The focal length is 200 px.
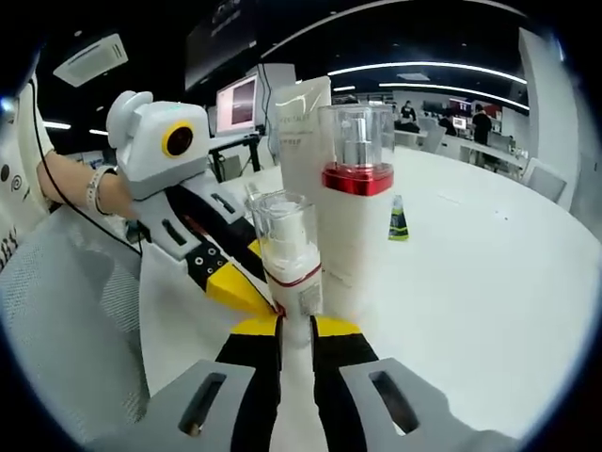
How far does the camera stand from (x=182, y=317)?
0.567ft

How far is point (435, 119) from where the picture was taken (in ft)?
7.465

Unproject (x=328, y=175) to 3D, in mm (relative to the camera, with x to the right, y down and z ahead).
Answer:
(18, -30, 112)

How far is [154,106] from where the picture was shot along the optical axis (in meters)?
0.096

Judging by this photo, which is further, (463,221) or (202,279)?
(463,221)

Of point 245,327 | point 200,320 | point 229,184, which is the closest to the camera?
point 245,327

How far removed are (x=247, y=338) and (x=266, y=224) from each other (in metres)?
0.052

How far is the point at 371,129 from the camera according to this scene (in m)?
0.093

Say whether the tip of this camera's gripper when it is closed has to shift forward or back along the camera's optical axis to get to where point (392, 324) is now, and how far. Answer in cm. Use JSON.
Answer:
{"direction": "forward", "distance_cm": 2.1}

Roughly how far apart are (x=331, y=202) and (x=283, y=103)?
86mm

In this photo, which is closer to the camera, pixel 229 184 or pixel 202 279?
pixel 202 279

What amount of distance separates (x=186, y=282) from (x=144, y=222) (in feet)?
0.458

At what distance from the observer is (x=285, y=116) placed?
0.437 ft

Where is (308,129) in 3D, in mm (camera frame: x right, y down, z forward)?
(7, -64, 121)

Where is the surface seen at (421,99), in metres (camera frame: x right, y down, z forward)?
(3.127, -3.210, 3.531)

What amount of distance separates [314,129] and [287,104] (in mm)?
35

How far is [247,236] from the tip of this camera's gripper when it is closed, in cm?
7.4

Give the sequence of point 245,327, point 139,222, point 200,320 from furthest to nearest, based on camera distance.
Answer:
1. point 200,320
2. point 139,222
3. point 245,327

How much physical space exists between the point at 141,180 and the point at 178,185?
4.0 cm

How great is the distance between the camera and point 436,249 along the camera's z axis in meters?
0.223

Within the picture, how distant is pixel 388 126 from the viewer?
9.7 centimetres

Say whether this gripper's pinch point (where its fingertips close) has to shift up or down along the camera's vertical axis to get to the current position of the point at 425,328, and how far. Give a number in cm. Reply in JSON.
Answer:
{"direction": "down", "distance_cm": 3.6}

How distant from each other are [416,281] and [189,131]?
0.835 ft

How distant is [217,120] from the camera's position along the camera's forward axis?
80.7 cm

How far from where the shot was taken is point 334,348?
76mm

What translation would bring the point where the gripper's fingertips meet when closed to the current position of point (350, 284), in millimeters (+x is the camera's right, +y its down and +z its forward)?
(26, -14, 7)
